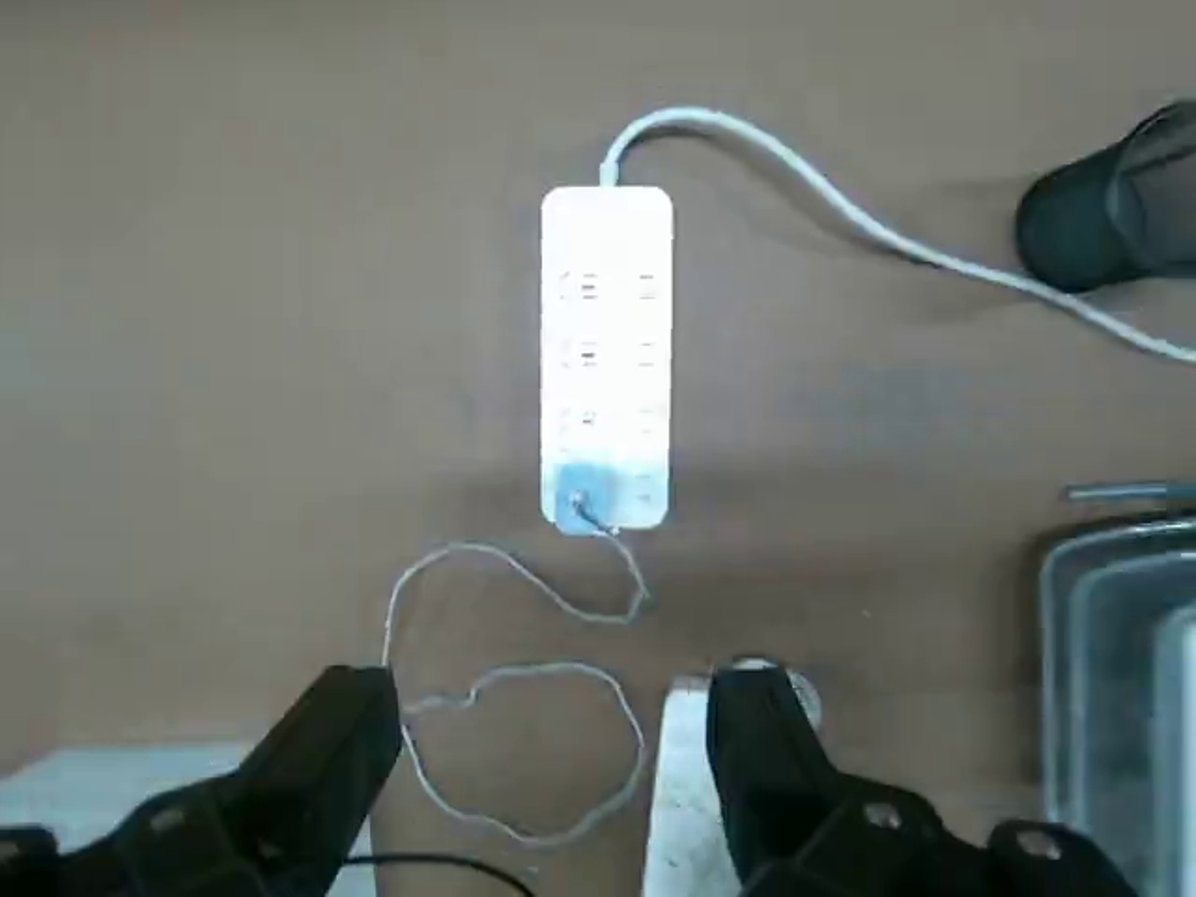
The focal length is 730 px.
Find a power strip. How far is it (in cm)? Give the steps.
Position in the image: (604, 234)
Opposite edges: (606, 187), (606, 524)
Span in the image = 524 - 187 = 337 px
Real span: about 21.0 cm
Depth = focal length * real span / span in the image = 730 * 21.0 / 337 = 45.5 cm
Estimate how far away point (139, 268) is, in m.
0.47
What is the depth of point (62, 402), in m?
0.48
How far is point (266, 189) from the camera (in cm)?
46.4
